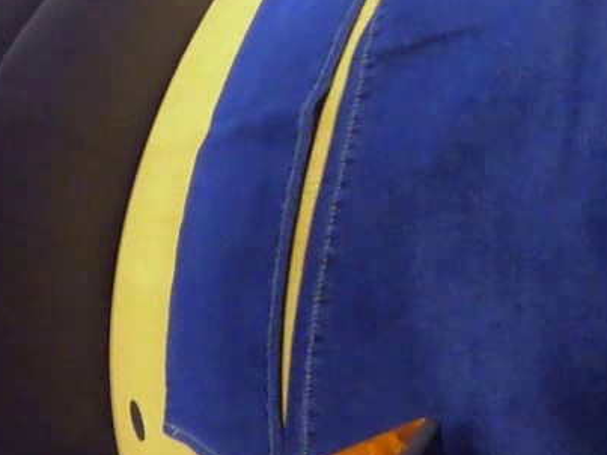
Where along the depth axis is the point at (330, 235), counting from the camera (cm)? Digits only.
23.8

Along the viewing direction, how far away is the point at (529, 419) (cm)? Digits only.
14.5

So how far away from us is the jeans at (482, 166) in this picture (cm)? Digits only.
18.3

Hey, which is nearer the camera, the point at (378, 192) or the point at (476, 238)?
point at (476, 238)

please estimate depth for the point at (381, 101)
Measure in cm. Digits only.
23.4

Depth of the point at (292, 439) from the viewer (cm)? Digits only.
23.6

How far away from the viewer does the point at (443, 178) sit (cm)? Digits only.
19.5

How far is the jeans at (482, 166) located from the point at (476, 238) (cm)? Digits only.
3.4

